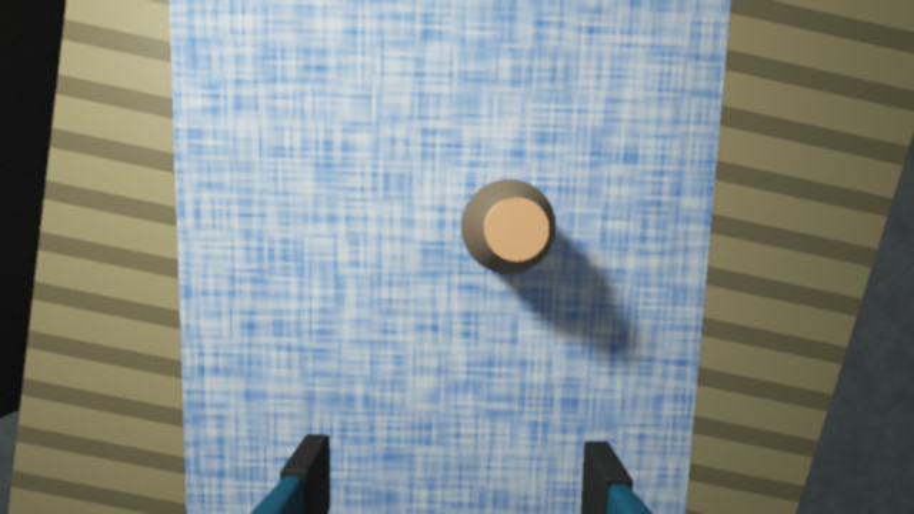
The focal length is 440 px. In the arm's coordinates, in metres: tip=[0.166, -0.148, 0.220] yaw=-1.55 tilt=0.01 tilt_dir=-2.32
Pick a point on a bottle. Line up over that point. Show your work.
Bottle: at (507, 226)
Going straight down, the gripper lands at: (456, 301)
Gap right in the picture ≈ 0.023 m
Gap up in the picture ≈ 0.060 m
Picture right, in the arm's axes = (cos(yaw), sin(yaw)) = (cos(-1.55), sin(-1.55)) = (0.021, -1.000)
Picture up, in the arm's axes = (-sin(yaw), cos(yaw)) = (1.000, 0.021)
Move = gap right × picture right + gap up × picture up = 0.023 × (0.021, -1.000) + 0.060 × (1.000, 0.021) = (0.060, -0.022) m
New position = tip + move = (0.166, -0.148) + (0.060, -0.022) = (0.226, -0.170) m
Length of the move = √(0.060² + (-0.022)²) = 0.064 m
Lined up to begin with (within 0.02 m)? 0.064 ≥ 0.02, so no
